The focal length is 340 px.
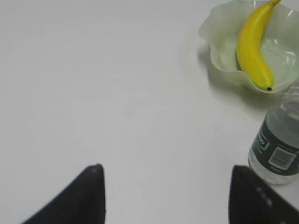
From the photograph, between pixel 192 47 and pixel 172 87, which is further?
pixel 192 47

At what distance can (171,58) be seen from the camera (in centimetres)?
54.2

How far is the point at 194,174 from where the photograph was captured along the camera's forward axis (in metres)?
0.406

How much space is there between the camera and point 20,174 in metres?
0.396

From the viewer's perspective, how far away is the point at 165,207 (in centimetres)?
37.8

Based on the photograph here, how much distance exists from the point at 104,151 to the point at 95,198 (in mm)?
319

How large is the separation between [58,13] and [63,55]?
116 millimetres

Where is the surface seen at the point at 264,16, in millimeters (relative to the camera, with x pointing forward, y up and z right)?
(545, 157, 189)

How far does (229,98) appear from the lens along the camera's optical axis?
49.0 centimetres

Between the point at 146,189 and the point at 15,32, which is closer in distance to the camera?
the point at 146,189

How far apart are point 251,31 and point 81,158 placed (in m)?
0.329

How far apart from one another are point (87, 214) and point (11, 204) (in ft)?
1.021

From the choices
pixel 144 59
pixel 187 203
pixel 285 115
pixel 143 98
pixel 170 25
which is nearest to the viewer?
pixel 285 115

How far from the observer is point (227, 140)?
440mm

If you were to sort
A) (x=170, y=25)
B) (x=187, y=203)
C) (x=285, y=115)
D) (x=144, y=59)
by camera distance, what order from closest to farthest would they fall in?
(x=285, y=115), (x=187, y=203), (x=144, y=59), (x=170, y=25)

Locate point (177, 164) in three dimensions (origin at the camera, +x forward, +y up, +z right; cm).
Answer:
(41.4, -6.3, 3.4)

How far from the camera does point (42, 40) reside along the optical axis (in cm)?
55.4

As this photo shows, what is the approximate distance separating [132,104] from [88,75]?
0.088m

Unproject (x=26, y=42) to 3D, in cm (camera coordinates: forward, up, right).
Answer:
(54.8, 11.1, -19.7)

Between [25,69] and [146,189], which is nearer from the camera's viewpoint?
[146,189]

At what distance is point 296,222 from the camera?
0.082m

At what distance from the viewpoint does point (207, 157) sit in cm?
42.2

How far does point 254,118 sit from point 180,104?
10.4 centimetres
